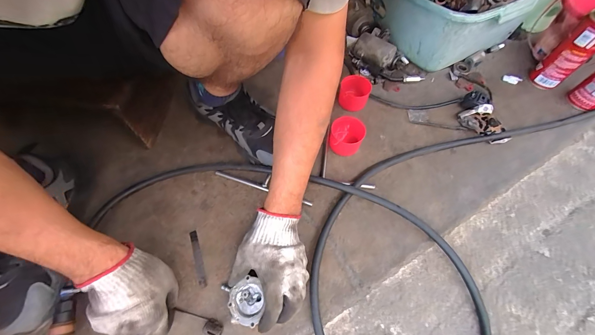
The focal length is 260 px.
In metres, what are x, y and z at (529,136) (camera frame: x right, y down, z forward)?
(0.509, -0.069, 0.568)

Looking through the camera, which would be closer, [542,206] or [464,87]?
[542,206]

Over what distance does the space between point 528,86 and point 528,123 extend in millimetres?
130

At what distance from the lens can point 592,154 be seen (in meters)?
0.57

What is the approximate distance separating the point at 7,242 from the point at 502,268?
2.233 ft

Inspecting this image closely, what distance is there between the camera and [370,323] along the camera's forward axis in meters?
0.40

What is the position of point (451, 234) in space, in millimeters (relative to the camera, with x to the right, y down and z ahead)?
(279, 122, 471)

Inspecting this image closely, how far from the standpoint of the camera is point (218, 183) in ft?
1.65

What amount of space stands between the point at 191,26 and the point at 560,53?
79.4cm

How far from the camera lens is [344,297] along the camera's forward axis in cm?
40.8

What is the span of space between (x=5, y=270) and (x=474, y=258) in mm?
713

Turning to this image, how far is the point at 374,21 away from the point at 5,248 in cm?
79.2

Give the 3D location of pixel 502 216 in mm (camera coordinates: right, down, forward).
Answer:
(389, 94, 492)

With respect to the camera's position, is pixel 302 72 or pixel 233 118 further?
pixel 233 118

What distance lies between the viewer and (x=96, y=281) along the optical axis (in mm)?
305

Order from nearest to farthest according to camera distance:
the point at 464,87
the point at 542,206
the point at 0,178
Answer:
the point at 0,178 < the point at 542,206 < the point at 464,87

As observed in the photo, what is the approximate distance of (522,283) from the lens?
0.44 metres

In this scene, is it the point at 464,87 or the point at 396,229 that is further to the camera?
the point at 464,87

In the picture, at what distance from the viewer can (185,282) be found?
414mm

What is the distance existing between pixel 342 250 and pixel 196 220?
263 mm

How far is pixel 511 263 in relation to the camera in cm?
45.7

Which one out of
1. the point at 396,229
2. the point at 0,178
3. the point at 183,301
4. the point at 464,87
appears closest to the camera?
the point at 0,178

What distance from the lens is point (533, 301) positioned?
43.4 centimetres
